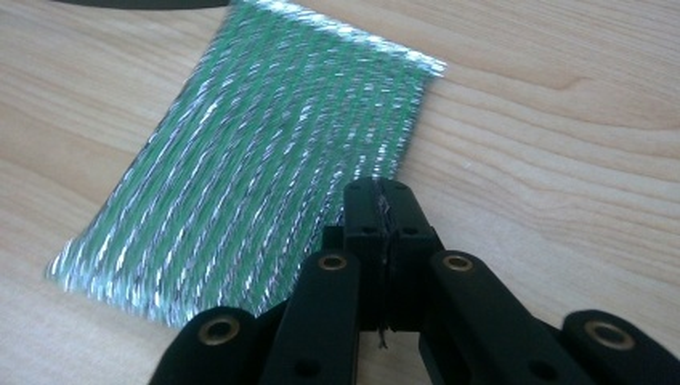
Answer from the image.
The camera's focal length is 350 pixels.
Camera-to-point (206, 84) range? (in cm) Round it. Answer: 15 centimeters.
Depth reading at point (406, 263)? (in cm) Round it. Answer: 8 centimeters.
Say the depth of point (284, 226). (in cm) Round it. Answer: 12 centimeters.
